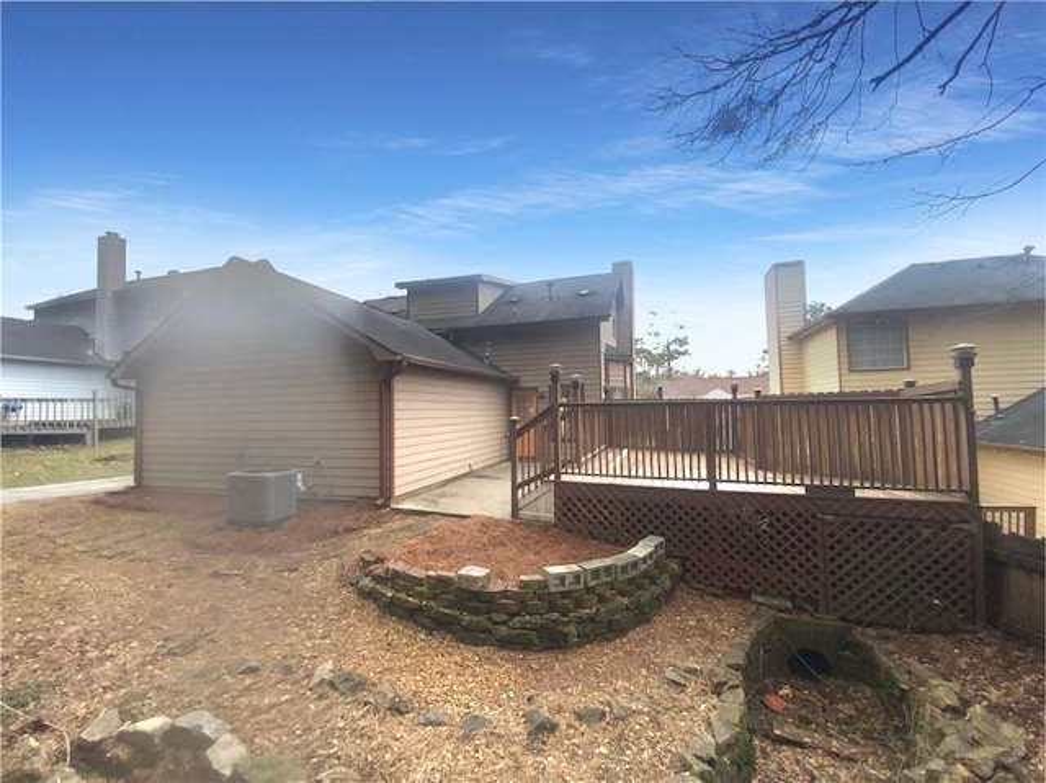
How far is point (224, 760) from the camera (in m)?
2.551
